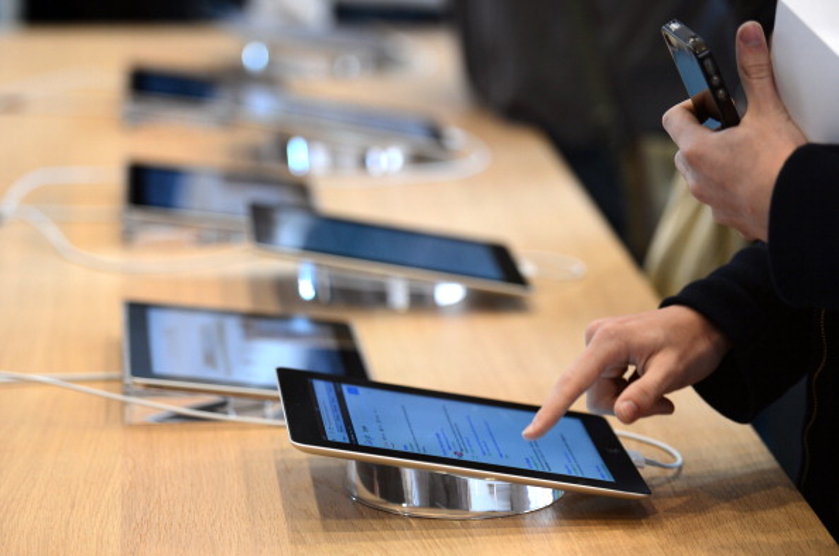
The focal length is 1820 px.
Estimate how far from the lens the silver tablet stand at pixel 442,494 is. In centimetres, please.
Roughly 114.2 centimetres.

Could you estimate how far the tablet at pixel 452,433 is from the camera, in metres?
Roughly 1.175 metres from the viewpoint.

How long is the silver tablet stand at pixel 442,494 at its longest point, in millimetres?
Best guess, 130 millimetres.

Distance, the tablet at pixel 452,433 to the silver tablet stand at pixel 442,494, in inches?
Roughly 1.9 inches.

